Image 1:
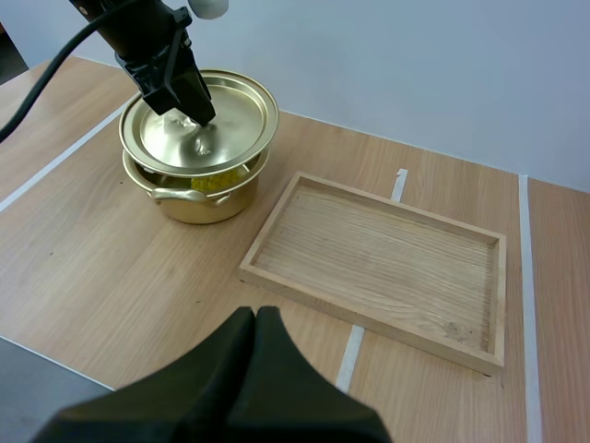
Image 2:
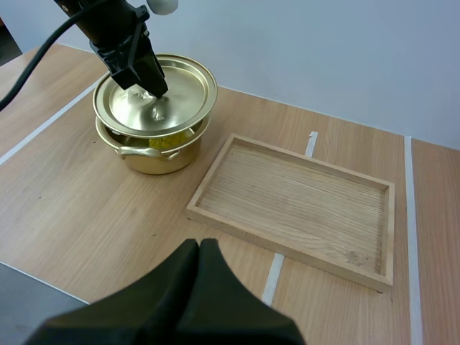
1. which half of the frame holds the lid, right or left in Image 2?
left
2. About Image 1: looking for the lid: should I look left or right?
left
